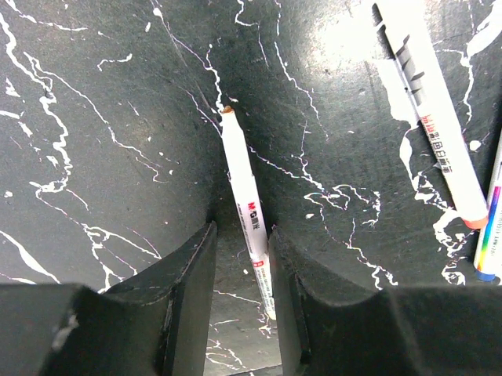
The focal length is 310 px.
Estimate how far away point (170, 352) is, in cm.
6.5
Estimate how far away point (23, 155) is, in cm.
12.4
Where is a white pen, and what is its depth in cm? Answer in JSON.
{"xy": [243, 183], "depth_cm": 12.8}
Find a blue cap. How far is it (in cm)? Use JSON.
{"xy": [485, 277], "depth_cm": 15.6}
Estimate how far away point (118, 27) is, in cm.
9.6
